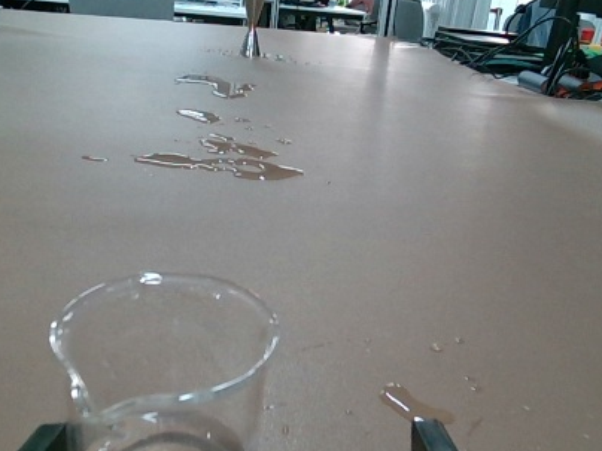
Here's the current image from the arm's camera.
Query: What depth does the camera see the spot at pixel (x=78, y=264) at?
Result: It's 26.5 cm away.
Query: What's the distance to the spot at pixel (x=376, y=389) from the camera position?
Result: 19.8 cm from the camera.
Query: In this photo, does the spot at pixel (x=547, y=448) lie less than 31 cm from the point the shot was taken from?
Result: yes
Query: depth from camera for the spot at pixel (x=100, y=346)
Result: Depth: 14.3 cm.
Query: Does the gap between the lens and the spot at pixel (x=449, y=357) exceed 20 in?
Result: no
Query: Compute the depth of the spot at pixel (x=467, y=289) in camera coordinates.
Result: Estimated at 25.7 cm.
